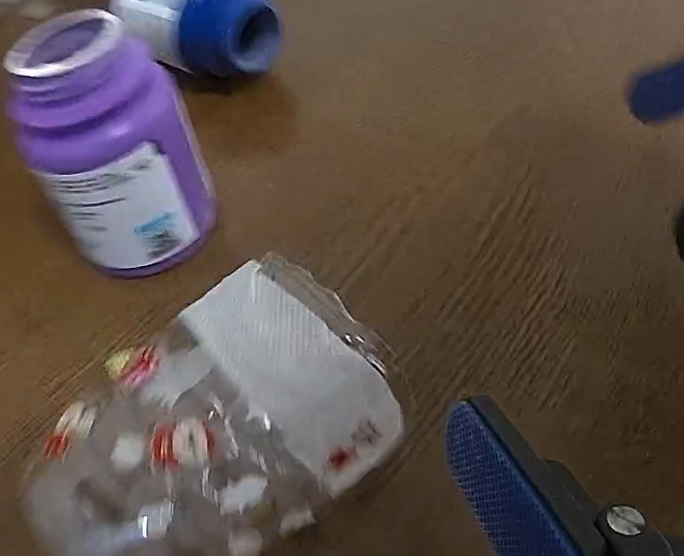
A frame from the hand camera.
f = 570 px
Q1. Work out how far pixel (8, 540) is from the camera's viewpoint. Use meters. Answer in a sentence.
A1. Seen from the camera, pixel (8, 540) lies at a depth of 0.164 m.

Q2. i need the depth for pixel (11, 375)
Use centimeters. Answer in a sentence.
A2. Relative to the camera, pixel (11, 375) sits at a depth of 20.6 cm.

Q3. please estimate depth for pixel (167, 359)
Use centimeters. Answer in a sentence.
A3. In camera coordinates, pixel (167, 359) has a depth of 13.7 cm.

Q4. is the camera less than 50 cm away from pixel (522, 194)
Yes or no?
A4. yes

